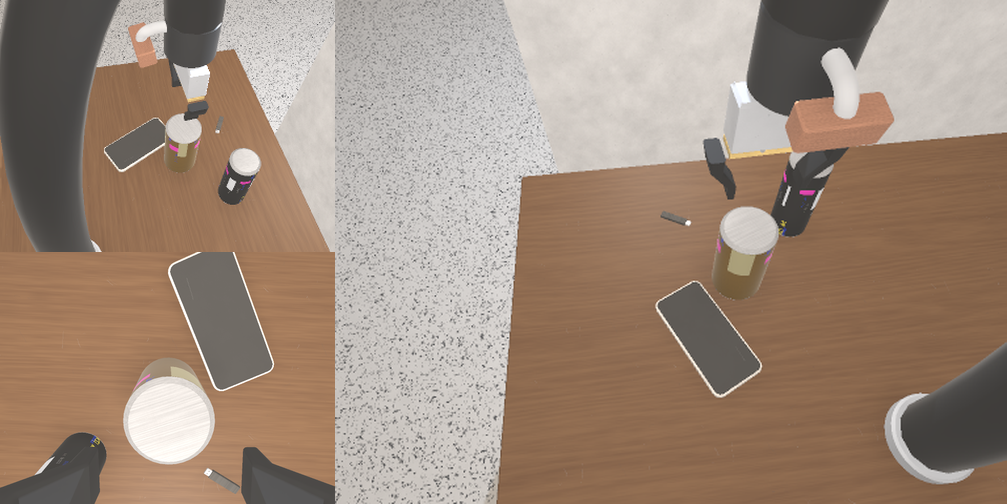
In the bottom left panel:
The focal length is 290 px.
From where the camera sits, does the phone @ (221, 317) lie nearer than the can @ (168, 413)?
No.
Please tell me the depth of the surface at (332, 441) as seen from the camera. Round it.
13 inches.
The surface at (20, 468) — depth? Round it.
14 inches.
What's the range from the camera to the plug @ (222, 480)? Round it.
13 inches.
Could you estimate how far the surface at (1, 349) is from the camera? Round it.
13 inches.
